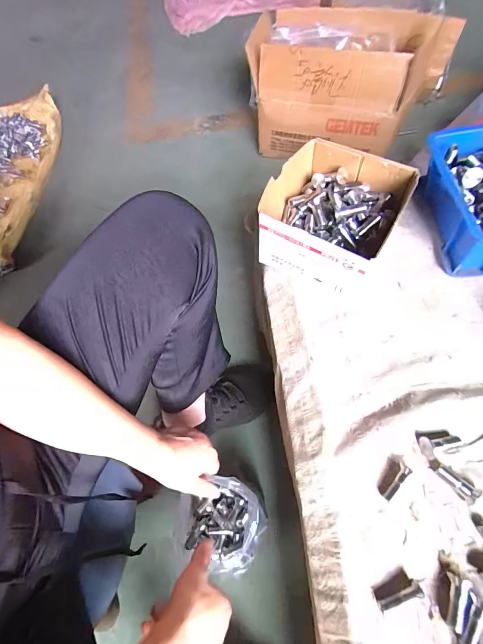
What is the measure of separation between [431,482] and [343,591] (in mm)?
120

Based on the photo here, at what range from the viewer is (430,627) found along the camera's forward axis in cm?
25.8

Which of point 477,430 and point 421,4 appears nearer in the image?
point 477,430

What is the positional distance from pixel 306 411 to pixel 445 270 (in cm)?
24.9

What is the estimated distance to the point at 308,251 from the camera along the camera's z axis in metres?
0.360

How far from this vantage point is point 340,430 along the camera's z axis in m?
0.328

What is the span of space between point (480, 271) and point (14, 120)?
1.494 metres

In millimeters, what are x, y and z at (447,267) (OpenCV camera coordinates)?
(253, -66, 411)

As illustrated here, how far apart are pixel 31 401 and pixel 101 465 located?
0.438 feet

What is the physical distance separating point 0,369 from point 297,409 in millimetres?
273

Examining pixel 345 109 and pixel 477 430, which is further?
pixel 345 109

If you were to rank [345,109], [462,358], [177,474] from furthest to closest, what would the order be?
[345,109], [177,474], [462,358]

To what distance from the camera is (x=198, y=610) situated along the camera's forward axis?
1.051ft

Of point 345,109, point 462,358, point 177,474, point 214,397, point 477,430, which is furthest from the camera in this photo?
point 345,109

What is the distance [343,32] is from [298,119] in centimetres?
23.6

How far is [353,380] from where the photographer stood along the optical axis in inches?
13.96

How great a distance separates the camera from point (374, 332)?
37.4cm

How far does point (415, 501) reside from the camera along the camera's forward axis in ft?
0.982

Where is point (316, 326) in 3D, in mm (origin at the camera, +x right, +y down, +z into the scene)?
(85, 5, 381)

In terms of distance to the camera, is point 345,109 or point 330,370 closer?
point 330,370

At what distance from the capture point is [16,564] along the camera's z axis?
0.265 m

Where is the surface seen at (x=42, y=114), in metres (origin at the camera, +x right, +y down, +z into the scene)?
(-0.693, -0.719, 1.167)

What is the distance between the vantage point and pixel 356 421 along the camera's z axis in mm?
334
